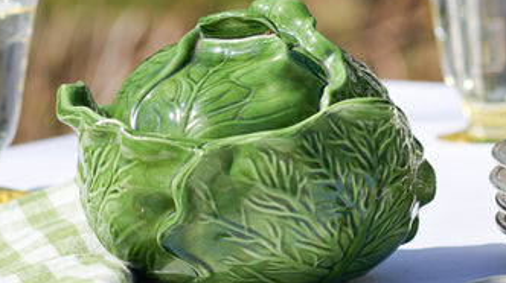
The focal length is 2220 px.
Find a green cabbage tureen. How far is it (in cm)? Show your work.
Pixel: (250, 158)
Edge pixels: (80, 149), (433, 174)
Apparent size = √((433 - 80)² + (174 - 149)²) = 354 px
Physical size ≈ 20.9 cm
Distance from the camera = focal length × physical size / apparent size = 2220 × 20.9 / 354 = 131.1 cm
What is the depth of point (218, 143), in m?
1.27
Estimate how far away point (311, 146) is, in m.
1.28
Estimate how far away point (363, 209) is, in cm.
130.2
